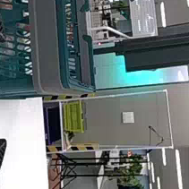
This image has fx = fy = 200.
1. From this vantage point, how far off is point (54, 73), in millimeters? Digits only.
302
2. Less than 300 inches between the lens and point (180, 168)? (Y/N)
Y
